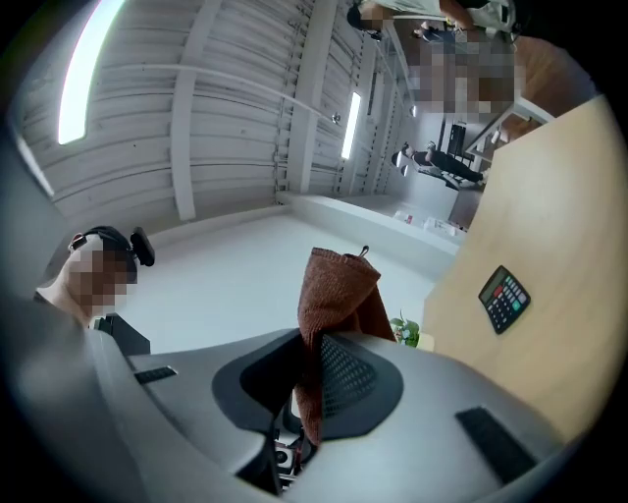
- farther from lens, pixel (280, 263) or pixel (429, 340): pixel (280, 263)
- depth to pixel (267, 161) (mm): 1850
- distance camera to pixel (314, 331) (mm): 87
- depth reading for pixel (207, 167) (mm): 1306
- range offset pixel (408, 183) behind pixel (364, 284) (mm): 4627
